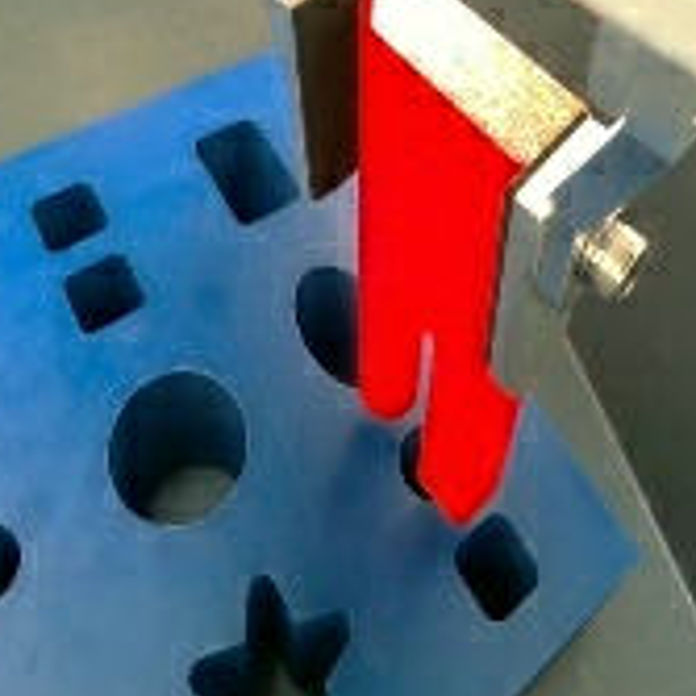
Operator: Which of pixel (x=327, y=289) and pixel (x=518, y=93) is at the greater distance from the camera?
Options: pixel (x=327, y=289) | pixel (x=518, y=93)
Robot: pixel (x=327, y=289)
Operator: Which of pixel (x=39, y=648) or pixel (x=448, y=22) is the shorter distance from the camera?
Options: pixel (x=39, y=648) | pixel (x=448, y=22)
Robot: pixel (x=448, y=22)
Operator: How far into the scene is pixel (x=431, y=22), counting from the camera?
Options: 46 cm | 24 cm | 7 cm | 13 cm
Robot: 13 cm
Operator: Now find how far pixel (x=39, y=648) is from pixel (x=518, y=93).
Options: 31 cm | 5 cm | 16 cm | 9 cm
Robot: 16 cm
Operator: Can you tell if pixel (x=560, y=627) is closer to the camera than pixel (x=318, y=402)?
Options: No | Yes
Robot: Yes
